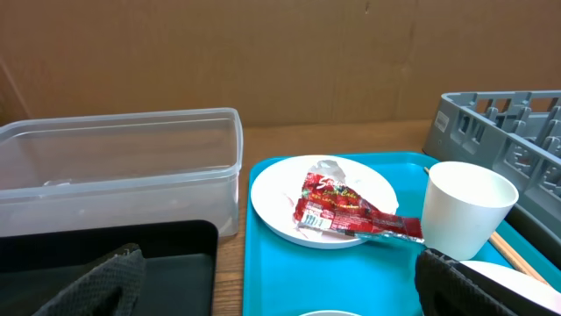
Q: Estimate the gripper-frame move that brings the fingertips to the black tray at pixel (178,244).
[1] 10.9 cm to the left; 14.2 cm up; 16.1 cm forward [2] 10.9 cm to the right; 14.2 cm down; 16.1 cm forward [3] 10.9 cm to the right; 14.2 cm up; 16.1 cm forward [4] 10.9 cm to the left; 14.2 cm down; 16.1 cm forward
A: [4] 10.9 cm to the left; 14.2 cm down; 16.1 cm forward
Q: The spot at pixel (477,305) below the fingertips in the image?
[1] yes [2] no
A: [1] yes
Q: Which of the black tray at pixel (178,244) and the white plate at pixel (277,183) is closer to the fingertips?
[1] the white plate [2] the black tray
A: [2] the black tray
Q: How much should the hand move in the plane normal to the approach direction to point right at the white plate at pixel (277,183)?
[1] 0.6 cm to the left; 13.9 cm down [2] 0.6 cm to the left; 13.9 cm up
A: [1] 0.6 cm to the left; 13.9 cm down
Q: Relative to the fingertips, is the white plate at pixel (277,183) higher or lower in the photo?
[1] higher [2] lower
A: [1] higher
